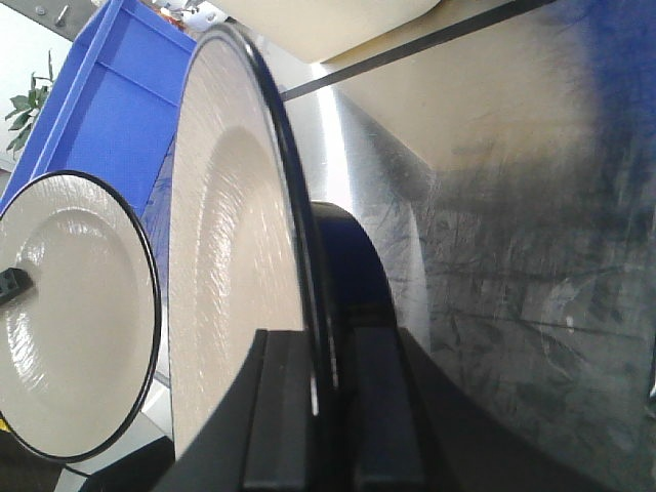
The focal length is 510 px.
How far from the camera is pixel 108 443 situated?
1.088ft

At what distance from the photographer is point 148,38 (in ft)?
2.511

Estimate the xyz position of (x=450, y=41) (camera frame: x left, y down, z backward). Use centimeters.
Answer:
(-9.9, -15.3, -41.1)

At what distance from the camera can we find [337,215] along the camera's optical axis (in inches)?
6.25

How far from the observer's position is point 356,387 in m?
0.095

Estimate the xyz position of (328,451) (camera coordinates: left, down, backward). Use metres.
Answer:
(0.000, 0.035, -0.081)

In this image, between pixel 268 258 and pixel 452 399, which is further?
pixel 268 258

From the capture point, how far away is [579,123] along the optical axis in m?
0.297

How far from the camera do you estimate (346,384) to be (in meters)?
0.095

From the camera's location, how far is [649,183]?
0.255 meters

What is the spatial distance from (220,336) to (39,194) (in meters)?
0.249

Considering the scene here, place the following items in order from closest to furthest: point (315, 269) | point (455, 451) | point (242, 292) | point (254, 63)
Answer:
point (455, 451) < point (315, 269) < point (254, 63) < point (242, 292)

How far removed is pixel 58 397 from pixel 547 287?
1.129ft

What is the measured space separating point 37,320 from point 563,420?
1.233ft

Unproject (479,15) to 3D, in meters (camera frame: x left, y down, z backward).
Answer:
(-0.118, -0.168, -0.398)

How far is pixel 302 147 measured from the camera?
0.523 m

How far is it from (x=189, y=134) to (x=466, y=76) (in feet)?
0.767

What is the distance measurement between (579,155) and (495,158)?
0.175ft

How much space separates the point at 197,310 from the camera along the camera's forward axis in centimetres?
25.5

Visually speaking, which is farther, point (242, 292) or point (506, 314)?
point (506, 314)

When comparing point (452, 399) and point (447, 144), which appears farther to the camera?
point (447, 144)

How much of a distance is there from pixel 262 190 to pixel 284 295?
0.045 meters

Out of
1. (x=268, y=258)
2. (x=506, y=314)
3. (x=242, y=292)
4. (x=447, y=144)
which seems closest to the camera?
(x=268, y=258)
